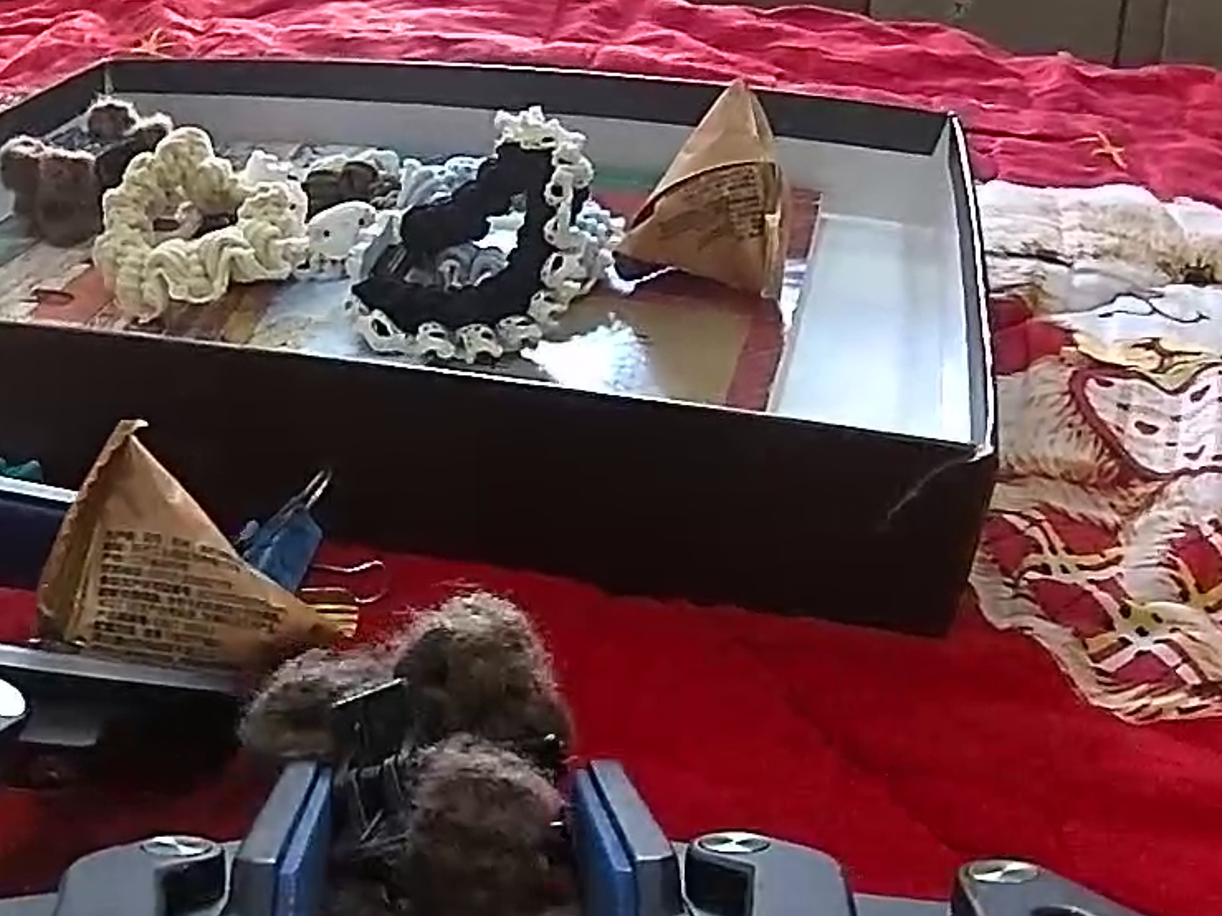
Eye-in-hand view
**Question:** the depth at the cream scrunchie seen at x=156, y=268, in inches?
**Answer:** 12.5 inches

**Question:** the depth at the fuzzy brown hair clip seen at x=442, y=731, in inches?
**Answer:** 5.7 inches

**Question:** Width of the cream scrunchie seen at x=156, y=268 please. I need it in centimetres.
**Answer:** 6.0 centimetres

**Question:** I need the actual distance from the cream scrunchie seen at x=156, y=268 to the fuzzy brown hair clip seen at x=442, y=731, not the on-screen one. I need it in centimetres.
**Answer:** 21.1 centimetres

